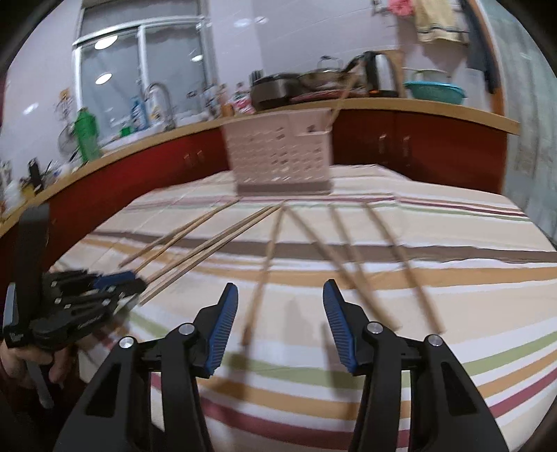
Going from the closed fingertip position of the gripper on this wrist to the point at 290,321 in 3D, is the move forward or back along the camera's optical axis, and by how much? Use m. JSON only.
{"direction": "forward", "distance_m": 0.026}

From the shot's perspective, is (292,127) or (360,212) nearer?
(360,212)

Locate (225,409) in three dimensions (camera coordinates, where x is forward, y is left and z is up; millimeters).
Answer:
(96, 34, -109)

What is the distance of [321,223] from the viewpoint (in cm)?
27.3

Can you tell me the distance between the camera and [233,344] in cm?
14.1

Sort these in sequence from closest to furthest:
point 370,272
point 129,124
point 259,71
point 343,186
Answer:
1. point 370,272
2. point 343,186
3. point 129,124
4. point 259,71

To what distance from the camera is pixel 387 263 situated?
19.0 cm

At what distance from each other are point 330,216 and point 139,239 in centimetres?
32.0

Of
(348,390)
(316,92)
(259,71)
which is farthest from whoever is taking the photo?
(259,71)

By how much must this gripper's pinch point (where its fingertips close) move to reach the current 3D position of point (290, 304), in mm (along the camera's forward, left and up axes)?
(41, -8, -21)

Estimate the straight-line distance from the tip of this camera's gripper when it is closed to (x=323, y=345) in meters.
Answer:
0.050

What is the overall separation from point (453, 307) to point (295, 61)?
173.7 cm

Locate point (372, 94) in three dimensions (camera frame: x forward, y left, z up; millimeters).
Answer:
(644, -359, 545)

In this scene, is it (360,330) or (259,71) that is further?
(259,71)

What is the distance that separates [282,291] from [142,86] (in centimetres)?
170.7

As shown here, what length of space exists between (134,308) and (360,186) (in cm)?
38.8

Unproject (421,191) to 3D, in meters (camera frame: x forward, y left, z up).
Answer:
(0.322, -0.258, 0.079)

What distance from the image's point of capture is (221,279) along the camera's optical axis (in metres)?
0.208

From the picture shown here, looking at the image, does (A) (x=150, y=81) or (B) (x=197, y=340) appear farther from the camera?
(A) (x=150, y=81)

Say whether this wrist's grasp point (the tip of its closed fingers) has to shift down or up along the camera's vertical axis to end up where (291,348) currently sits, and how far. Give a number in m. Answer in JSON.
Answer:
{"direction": "down", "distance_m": 0.043}

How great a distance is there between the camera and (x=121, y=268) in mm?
246

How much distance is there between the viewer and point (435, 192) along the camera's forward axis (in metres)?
0.312

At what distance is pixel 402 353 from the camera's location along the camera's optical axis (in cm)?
6.1

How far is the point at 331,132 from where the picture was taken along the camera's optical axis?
72.2cm

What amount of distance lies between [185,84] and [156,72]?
28.4 cm

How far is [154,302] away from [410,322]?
23.6 centimetres

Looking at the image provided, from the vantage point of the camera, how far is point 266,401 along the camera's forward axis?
0.101 metres
